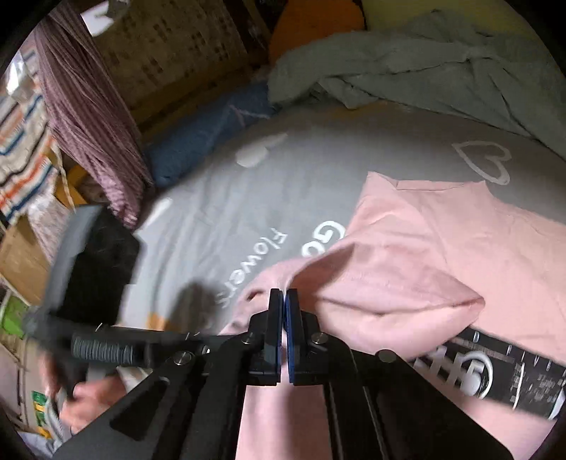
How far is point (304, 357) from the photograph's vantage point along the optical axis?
0.070 meters

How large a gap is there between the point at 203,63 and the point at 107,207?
92.8 cm

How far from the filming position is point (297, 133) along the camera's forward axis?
1.332ft

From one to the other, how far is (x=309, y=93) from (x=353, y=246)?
0.536 metres

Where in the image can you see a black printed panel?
(495, 371)

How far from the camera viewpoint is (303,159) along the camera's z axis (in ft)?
1.055

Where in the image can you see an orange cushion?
(311, 25)

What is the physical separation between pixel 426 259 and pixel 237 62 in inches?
43.18

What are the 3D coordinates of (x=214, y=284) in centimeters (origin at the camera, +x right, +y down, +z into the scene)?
(-7.1, 4.6, 21.3)

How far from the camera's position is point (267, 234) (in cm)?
23.5

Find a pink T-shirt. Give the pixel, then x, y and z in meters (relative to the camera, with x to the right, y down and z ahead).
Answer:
(442,247), at (0.130, 0.007, 0.144)

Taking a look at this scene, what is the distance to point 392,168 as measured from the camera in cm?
24.5

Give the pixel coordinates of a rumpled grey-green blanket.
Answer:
(424, 71)

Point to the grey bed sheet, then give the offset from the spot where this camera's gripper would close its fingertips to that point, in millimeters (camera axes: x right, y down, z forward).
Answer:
(283, 184), offset (-1, -111, 163)

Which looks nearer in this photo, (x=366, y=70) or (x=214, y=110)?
(x=366, y=70)

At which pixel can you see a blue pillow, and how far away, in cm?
(205,138), 47.7 cm

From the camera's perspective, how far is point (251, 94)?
1.810 ft

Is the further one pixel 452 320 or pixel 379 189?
pixel 379 189

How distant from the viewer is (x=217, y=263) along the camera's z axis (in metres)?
0.232

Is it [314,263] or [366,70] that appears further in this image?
[366,70]

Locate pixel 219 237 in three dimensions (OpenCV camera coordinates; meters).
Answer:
(-0.079, -0.002, 0.262)

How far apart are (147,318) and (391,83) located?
67.0cm

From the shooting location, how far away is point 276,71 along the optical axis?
52.4 centimetres
